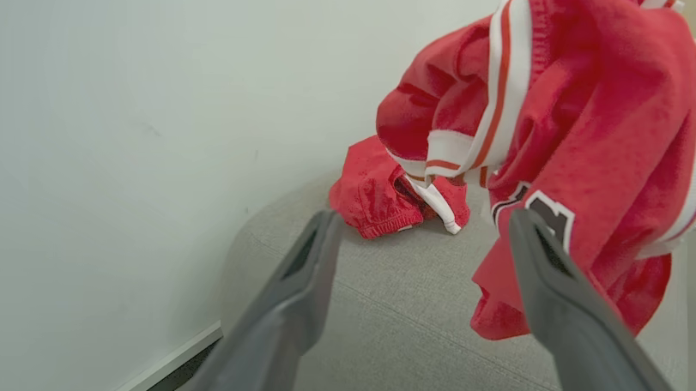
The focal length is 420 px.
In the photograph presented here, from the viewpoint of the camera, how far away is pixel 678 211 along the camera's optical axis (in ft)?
0.43

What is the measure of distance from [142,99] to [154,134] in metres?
0.05

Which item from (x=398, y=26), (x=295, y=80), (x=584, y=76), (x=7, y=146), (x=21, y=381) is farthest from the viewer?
(x=398, y=26)

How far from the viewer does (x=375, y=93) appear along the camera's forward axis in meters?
0.91

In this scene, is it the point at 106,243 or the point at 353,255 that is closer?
the point at 353,255

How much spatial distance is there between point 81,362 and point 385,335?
0.42 meters

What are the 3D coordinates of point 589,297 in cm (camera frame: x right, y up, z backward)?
(4.5, -1.9, -7.2)

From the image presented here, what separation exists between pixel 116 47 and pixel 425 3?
678mm

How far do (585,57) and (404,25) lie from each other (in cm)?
82.6

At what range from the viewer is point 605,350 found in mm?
63

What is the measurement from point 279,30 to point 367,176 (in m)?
0.32

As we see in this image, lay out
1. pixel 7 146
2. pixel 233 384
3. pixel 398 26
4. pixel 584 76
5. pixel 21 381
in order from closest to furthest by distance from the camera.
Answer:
1. pixel 233 384
2. pixel 584 76
3. pixel 7 146
4. pixel 21 381
5. pixel 398 26

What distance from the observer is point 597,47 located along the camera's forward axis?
0.472ft

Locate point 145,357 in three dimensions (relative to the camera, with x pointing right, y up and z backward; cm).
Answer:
(-29.7, -24.2, -66.7)

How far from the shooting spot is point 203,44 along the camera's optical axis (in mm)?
578

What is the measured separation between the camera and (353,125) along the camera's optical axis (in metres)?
0.88

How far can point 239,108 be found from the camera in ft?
2.15

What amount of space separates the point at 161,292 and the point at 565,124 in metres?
0.64

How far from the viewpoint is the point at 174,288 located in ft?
2.20

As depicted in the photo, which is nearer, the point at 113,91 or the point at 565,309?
the point at 565,309

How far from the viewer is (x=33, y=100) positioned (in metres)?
0.46

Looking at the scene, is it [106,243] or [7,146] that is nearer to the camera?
[7,146]

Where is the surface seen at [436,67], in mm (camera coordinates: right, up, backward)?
(42, 61, -193)
